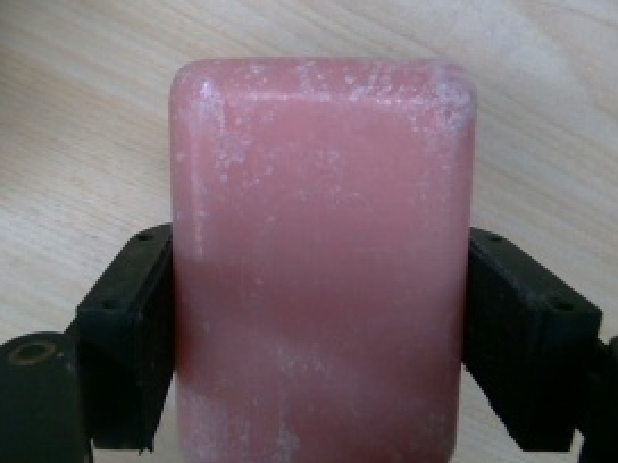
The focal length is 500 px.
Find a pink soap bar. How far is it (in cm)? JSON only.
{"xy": [323, 144], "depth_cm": 7.4}
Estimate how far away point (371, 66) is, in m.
0.074
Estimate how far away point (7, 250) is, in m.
0.153
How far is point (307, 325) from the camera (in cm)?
7.8
